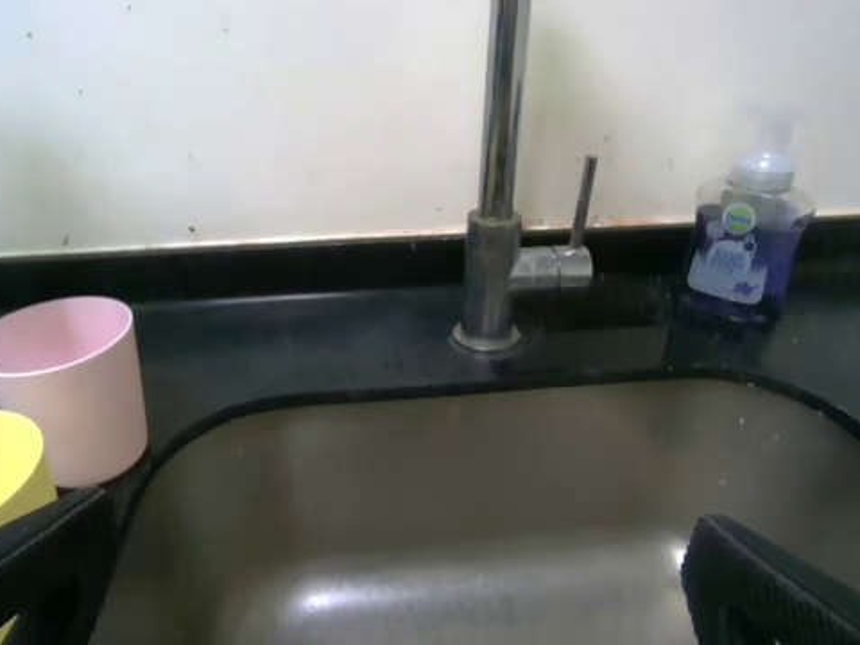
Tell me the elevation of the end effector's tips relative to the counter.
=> 158 mm
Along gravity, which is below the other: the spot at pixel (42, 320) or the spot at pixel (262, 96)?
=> the spot at pixel (42, 320)
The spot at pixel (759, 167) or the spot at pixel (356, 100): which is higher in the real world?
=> the spot at pixel (356, 100)
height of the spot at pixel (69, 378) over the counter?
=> 77 mm
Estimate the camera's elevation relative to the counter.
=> 237 mm
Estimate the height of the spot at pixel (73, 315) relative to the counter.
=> 77 mm
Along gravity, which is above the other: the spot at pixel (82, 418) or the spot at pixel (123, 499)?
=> the spot at pixel (82, 418)
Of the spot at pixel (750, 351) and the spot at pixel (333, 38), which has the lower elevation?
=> the spot at pixel (750, 351)
